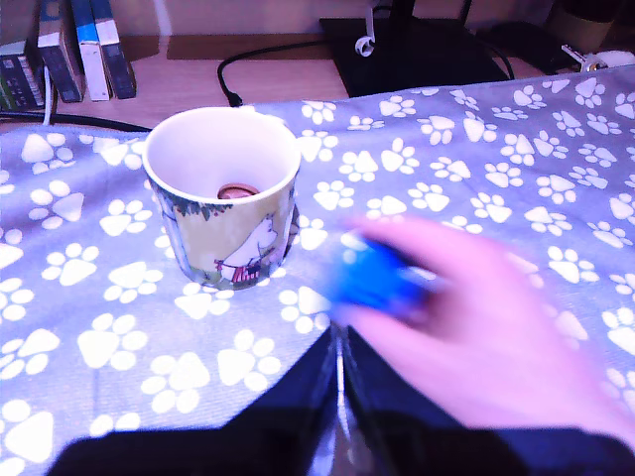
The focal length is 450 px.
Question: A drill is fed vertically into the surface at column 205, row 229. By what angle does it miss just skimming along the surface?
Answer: 3 degrees.

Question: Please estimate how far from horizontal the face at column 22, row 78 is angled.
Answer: 88 degrees.

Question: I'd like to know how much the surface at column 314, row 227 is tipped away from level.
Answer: 0 degrees.

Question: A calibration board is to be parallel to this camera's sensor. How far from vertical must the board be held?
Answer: 47 degrees.

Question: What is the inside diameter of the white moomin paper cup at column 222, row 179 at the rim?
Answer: 7.8cm.

